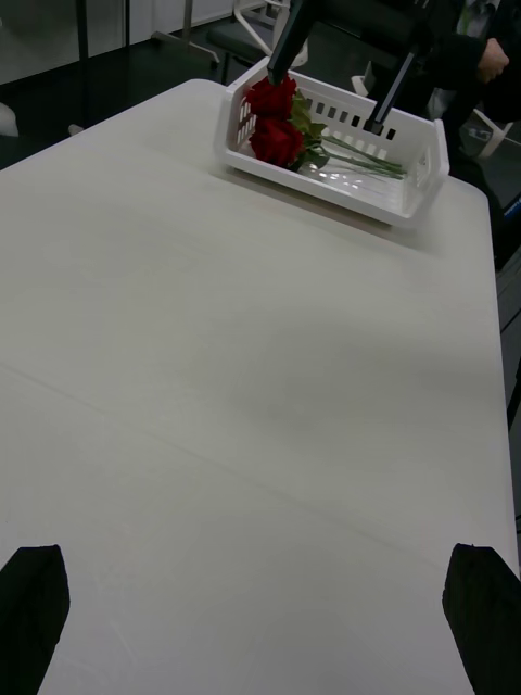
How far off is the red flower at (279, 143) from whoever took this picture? ~69 cm
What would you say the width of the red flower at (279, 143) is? ~9 cm
